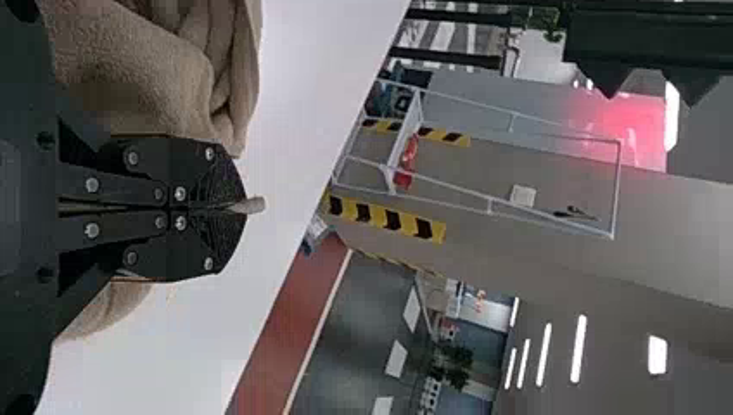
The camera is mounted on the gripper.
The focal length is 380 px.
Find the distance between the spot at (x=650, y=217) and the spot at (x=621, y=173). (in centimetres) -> Roughly 27.6cm.
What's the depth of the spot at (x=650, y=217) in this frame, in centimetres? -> Roughly 189.7cm.
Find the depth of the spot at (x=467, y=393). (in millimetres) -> Roughly 13385mm.
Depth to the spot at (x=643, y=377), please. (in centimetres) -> Roughly 344.8cm.
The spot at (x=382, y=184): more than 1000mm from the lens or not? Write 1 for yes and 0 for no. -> 1
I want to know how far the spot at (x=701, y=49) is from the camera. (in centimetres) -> Roughly 154.0cm.
